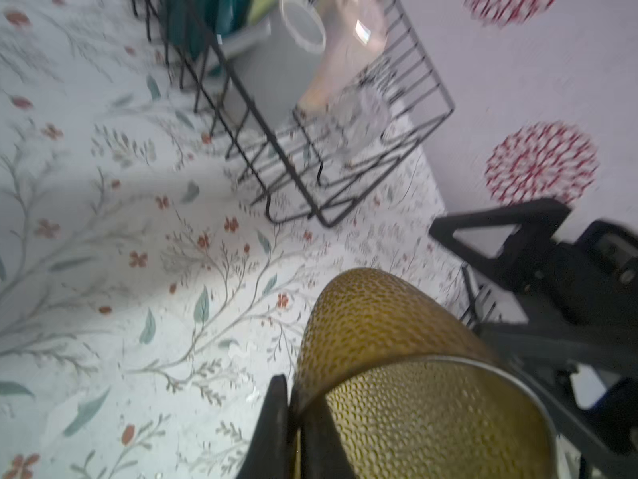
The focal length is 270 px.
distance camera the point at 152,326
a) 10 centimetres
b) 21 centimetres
b
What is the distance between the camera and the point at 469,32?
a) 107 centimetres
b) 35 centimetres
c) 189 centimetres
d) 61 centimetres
d
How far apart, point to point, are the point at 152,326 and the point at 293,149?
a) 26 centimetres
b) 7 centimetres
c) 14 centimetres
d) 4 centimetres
a
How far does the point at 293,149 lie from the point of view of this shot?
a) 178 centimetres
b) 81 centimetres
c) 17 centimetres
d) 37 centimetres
d
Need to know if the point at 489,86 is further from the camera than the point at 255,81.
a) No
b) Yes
b
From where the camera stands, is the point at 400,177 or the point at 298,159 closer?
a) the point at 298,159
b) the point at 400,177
a
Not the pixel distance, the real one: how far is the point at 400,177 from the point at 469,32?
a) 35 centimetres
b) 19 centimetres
a
